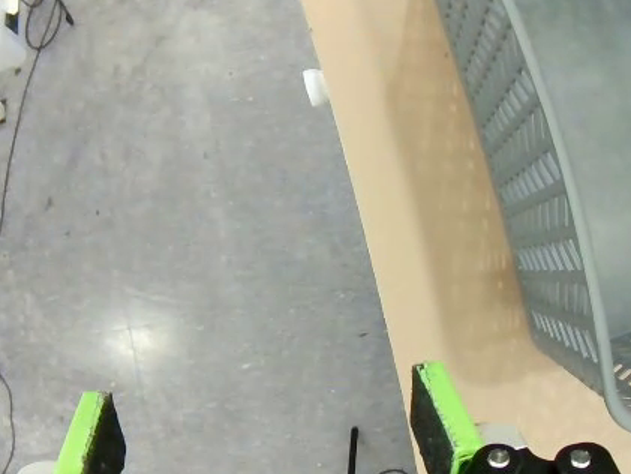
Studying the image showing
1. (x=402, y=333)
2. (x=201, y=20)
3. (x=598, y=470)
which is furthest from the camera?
(x=201, y=20)

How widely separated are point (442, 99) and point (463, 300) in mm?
117

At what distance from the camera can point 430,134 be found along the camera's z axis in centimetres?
30.7

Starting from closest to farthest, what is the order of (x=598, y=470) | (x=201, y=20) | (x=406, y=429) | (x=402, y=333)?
(x=598, y=470) < (x=402, y=333) < (x=406, y=429) < (x=201, y=20)

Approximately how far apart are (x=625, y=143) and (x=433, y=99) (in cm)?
12.5

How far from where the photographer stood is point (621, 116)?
294 millimetres

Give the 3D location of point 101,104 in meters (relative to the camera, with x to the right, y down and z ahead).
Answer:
(-0.540, -0.337, 1.270)

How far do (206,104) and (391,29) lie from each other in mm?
989

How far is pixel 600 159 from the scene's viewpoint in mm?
294

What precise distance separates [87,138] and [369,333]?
83.6 cm

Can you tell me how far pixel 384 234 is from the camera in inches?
12.03

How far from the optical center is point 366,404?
1164 millimetres

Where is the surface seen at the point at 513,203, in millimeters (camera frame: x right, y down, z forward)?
(100, -17, 260)

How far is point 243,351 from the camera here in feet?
3.921

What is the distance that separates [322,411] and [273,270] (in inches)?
13.22

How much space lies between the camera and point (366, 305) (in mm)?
1176

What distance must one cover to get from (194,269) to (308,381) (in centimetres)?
36.3

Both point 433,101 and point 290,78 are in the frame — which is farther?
point 290,78

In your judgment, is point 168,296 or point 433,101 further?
point 168,296

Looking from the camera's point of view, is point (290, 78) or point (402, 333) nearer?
point (402, 333)

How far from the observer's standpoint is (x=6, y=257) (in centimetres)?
127.8

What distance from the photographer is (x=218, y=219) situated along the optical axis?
3.991 feet

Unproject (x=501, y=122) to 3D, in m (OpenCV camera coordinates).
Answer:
(0.088, -0.053, 0.241)
